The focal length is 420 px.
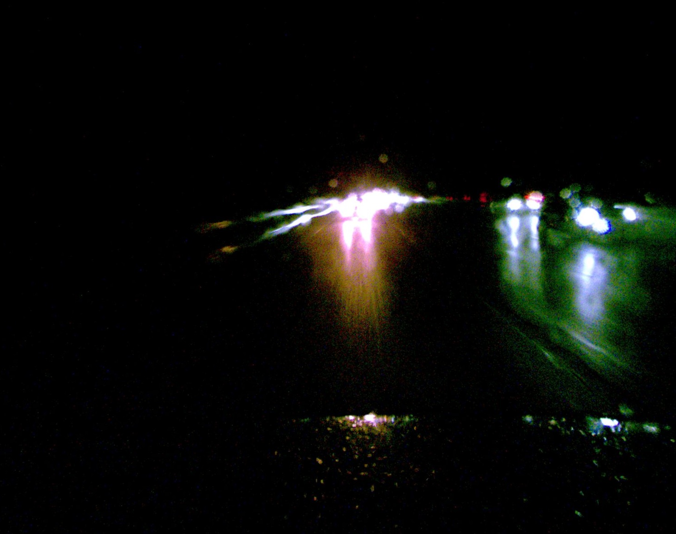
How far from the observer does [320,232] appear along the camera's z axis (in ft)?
66.3

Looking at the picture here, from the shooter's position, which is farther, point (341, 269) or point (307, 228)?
point (307, 228)

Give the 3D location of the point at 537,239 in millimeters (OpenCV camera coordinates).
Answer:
(6696, -870, 13775)

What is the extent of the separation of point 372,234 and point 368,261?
7.52m

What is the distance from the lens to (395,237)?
1647 centimetres

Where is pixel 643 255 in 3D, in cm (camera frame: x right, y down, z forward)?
(734, -24, 984)

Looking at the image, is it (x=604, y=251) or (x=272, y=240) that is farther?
(x=272, y=240)

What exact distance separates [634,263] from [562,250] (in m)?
2.23

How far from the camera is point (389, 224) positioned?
23.5 m

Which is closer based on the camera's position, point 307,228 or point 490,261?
point 490,261

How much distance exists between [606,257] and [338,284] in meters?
6.73

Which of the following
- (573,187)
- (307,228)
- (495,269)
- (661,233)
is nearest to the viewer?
(573,187)

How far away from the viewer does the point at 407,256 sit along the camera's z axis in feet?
37.7

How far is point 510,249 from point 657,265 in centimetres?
381

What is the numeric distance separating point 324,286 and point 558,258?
601cm

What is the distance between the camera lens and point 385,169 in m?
3.27

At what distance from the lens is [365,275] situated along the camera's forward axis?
902cm

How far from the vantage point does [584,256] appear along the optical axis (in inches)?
400

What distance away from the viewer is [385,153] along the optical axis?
123 inches

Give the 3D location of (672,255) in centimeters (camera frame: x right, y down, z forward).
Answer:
(809, -25, 986)

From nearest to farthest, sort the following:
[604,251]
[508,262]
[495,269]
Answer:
[495,269] < [508,262] < [604,251]

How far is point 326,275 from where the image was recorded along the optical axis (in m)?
9.12

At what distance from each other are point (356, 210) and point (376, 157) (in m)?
26.1
